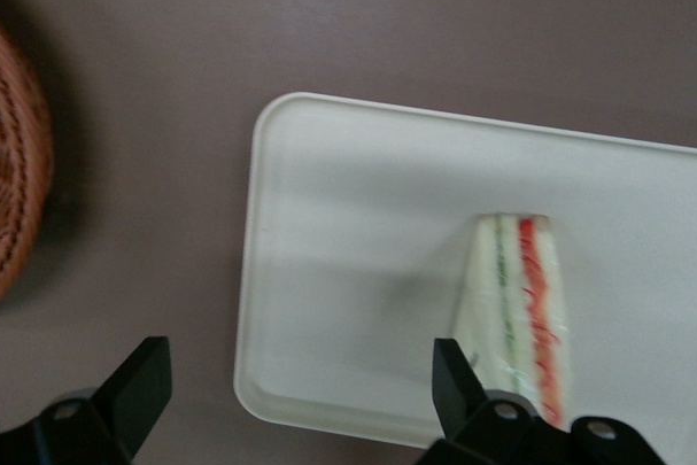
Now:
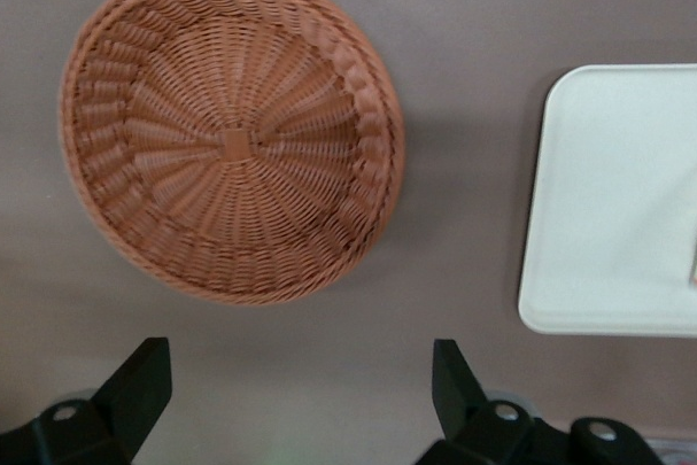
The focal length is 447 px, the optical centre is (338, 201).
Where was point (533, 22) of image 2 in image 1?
[245, 31]
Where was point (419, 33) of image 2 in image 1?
[112, 26]
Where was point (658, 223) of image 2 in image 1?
[404, 304]
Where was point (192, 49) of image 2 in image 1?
out of view
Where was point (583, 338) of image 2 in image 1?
[324, 435]
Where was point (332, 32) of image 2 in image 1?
out of view
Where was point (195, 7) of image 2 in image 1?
out of view
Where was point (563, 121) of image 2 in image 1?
[283, 159]
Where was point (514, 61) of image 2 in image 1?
[225, 76]
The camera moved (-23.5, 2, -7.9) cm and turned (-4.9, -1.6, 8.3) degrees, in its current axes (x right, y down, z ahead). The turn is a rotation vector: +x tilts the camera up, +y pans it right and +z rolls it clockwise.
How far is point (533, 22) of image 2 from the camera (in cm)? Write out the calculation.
Match in image 1: (245, 31)
Lens distortion: small
Corrected for the turn = (245, 31) rotated by (4.9, 1.6, -8.3) degrees = (228, 2)
Parallax in x = 228 - 533 = -305 px
Pixels from centre = 228 - 338 = -110 px
Depth = (focal length * move right - pixels from centre * move ahead) / parallax = (447 * (-23.5) - (-110) * (-7.9)) / (-305) = (-10504.5 - 869) / (-305) = -11373.5 / (-305) = 37.3 cm
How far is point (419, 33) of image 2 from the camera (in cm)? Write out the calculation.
Match in image 1: (112, 26)
Lens distortion: small
Corrected for the turn = (112, 26) rotated by (4.9, 1.6, -8.3) degrees = (94, 18)
Parallax in x = 94 - 419 = -325 px
Pixels from centre = 94 - 338 = -244 px
Depth = (focal length * move right - pixels from centre * move ahead) / parallax = (447 * (-23.5) - (-244) * (-7.9)) / (-325) = (-10504.5 - 1927.6) / (-325) = -12432.1 / (-325) = 38.3 cm
